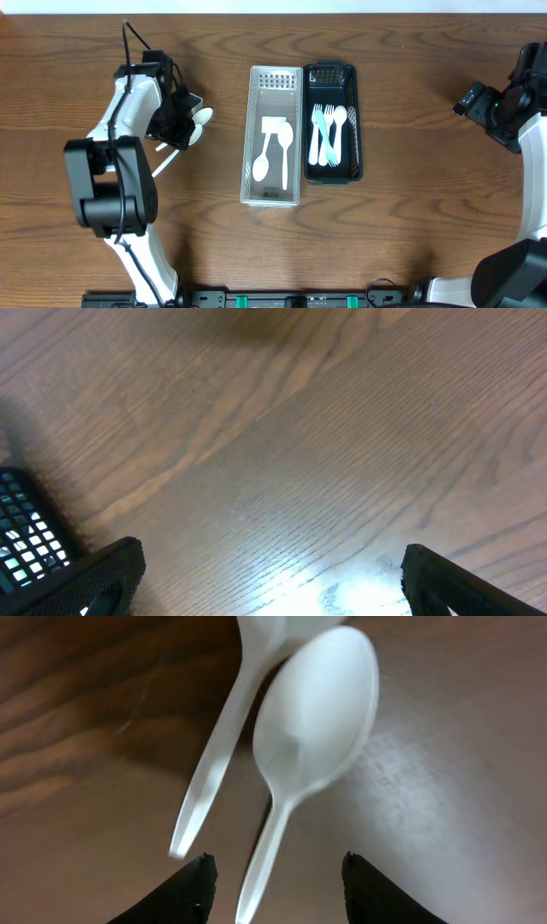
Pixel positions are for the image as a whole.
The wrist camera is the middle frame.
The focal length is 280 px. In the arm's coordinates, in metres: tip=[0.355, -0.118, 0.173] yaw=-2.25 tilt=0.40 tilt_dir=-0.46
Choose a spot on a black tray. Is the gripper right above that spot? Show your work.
Black tray: at (20, 531)
Spot straight below the gripper: (288, 488)
Error right in the picture ≈ -0.250 m
Error up in the picture ≈ -0.042 m
Picture right, in the arm's axes = (cos(yaw), sin(yaw)) = (cos(-2.25), sin(-2.25)) = (-0.628, -0.778)
Picture up, in the arm's axes = (-sin(yaw), cos(yaw)) = (0.778, -0.628)
Move = error right · picture right + error up · picture up = -0.250 · (-0.628, -0.778) + (-0.042) · (0.778, -0.628) = (0.124, 0.221) m
Goal = tip + move = (0.355, -0.118) + (0.124, 0.221) = (0.479, 0.103) m
Length of the move = √(0.124² + 0.221²) = 0.253 m
Lined up (within 0.02 m)? 0.253 ≥ 0.02, so no
